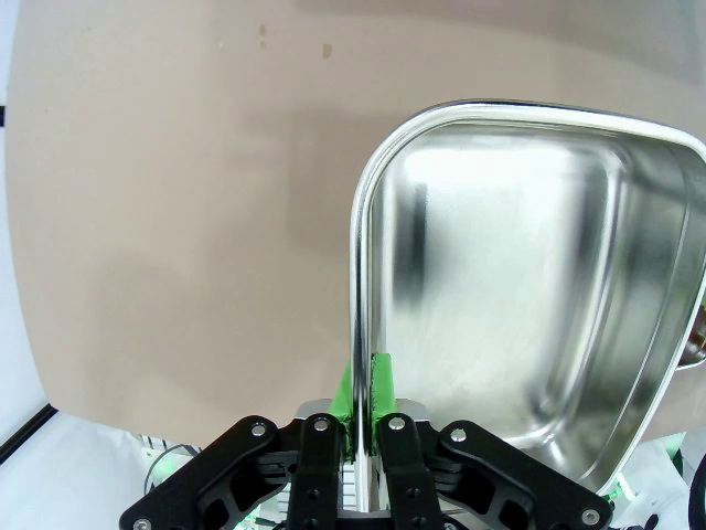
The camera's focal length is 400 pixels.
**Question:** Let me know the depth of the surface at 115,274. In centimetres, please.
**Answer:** 35.2 centimeters.

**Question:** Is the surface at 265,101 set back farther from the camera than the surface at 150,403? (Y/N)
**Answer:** N.

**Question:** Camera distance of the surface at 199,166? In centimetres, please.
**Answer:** 32.2 centimeters.

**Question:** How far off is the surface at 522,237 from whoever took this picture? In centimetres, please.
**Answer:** 21.1 centimeters.

